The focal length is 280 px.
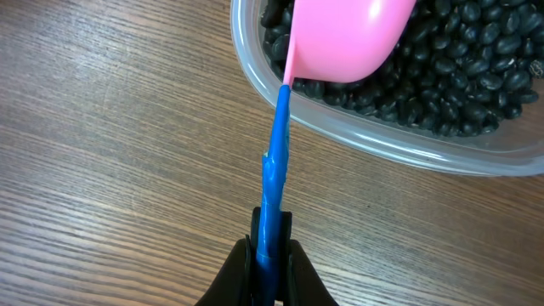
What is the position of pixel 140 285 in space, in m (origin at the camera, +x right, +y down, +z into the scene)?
(-0.097, 0.100, 0.207)

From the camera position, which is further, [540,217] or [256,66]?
[540,217]

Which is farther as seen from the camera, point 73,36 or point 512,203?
point 512,203

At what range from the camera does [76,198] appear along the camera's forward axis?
19.3 cm

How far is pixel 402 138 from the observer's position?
11.5 cm

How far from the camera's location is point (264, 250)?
8.2 cm

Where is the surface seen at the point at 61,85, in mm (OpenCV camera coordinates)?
(-135, -44, 178)

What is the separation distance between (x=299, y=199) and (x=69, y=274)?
0.182 meters

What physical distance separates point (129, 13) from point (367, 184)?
19.1cm

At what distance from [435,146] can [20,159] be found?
251mm

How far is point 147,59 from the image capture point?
6.88 inches

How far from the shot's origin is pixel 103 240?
7.84 inches

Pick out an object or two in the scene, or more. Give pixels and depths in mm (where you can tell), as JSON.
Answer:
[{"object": "clear tub", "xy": [383, 146]}, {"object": "pink scoop", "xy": [348, 38], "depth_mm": 112}]

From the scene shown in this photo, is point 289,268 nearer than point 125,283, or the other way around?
point 289,268

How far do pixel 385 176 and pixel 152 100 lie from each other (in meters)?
0.165

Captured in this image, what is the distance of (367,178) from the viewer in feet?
0.627

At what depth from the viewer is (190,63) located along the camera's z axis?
175mm

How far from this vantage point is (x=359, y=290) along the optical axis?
0.208 meters
